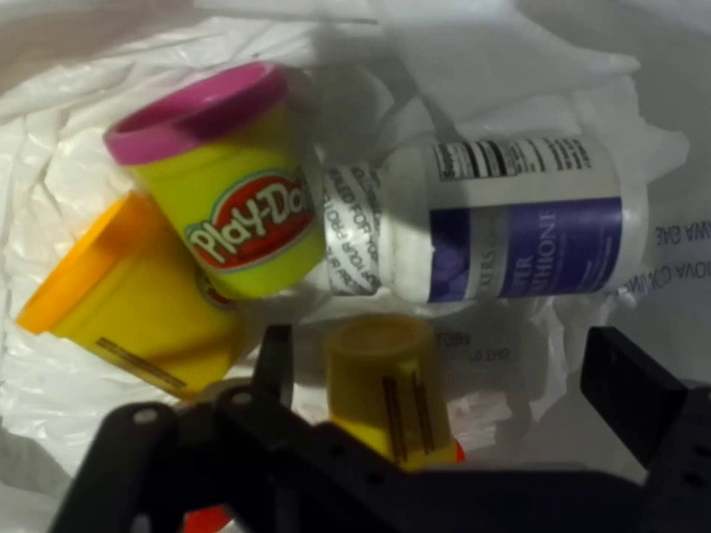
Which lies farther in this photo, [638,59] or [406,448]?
[406,448]

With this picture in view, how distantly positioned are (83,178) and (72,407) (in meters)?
0.093

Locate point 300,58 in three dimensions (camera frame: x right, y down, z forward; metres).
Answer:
(-0.016, -0.061, 0.160)

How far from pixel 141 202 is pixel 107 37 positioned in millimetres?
45

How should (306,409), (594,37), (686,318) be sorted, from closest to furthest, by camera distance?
(594,37) → (686,318) → (306,409)

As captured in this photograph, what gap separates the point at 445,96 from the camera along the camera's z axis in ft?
0.517

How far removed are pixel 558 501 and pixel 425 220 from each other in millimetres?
74

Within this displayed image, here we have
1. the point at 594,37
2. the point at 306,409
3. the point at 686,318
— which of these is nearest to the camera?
the point at 594,37

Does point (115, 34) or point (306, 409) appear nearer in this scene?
point (115, 34)

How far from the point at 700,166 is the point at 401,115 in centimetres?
8.9

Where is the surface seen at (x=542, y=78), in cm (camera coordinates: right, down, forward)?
(5.2, -5.2, 15.3)

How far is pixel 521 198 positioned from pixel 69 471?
0.681 ft

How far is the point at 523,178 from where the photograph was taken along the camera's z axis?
0.141 m

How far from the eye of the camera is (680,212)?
0.170 metres

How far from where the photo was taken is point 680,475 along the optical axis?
0.087 metres

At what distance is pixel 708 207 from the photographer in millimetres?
164

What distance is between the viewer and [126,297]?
5.84 inches

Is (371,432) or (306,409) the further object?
(306,409)

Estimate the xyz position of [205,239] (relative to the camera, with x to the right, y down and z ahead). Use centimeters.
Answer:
(-4.0, -0.7, 14.4)

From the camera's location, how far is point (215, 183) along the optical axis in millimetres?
135

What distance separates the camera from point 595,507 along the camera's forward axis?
0.088 metres

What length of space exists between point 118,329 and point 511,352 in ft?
0.434

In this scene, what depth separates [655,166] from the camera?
0.555ft
